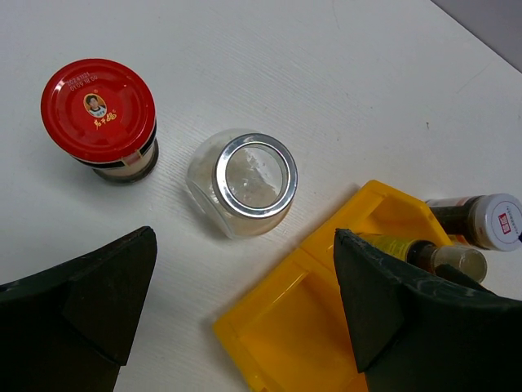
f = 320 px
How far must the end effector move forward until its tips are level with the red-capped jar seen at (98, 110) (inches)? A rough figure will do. 3 inches
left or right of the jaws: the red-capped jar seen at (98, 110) Left
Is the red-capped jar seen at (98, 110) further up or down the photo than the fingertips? Up
